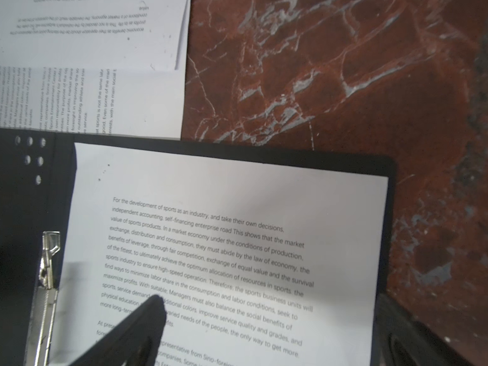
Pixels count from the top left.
Is the claim 'the metal clip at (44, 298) is not on the right side of the photo' correct?
a: no
b: yes
Answer:
b: yes
Which side should I shove the metal clip from, left or right, so it slides out of the frame across the closer side edge?
a: left
b: right
Answer:
b: right
